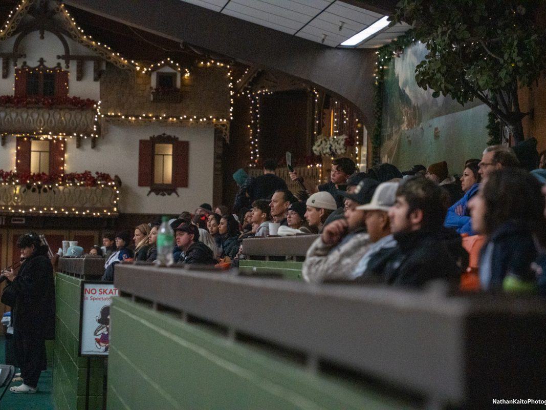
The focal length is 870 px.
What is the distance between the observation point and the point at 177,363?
3224 millimetres

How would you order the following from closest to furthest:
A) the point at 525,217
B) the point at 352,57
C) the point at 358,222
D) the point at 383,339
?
the point at 383,339 → the point at 525,217 → the point at 358,222 → the point at 352,57

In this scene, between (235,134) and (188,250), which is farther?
(235,134)

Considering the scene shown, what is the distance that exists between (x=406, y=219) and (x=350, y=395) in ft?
5.03

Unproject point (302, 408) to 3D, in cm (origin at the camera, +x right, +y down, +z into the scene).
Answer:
(7, 45, 190)

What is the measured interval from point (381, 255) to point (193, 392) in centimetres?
84

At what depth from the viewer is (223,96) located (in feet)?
84.5

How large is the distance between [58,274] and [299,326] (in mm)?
11849

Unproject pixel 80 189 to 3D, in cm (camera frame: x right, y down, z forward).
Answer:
(-563, -46, 2523)

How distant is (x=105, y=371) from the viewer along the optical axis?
27.9 feet

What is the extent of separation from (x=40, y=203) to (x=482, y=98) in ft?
59.0

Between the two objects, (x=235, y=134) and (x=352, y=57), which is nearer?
(x=352, y=57)

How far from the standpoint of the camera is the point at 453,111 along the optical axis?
13.0 metres

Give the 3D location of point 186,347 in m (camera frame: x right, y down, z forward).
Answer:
(-0.31, 0.50, 3.08)

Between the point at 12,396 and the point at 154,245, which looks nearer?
the point at 154,245

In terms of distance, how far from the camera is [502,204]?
107 inches

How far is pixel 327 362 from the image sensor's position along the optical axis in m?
1.96

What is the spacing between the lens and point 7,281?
13.9 meters

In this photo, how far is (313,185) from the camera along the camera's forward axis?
878 inches

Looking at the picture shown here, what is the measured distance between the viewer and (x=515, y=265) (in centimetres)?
255

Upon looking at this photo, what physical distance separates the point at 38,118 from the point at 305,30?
11.6 metres

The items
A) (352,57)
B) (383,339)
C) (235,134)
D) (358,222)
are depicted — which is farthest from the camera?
(235,134)

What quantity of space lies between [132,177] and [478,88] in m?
17.8
